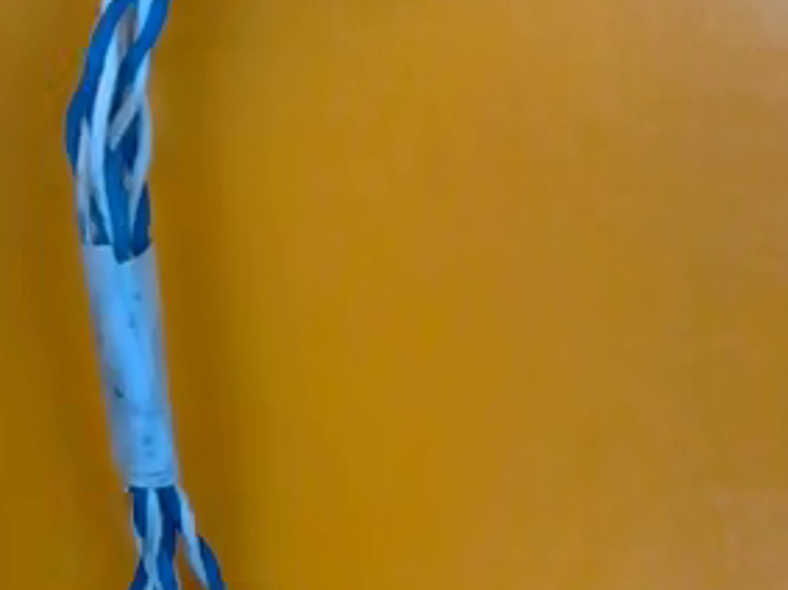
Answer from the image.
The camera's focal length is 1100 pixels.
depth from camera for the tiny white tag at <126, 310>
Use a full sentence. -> The tiny white tag at <126, 310> sits 9.8 centimeters from the camera.
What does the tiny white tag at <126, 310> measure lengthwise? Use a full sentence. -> Physically, the tiny white tag at <126, 310> is about 2.1 centimeters in length.
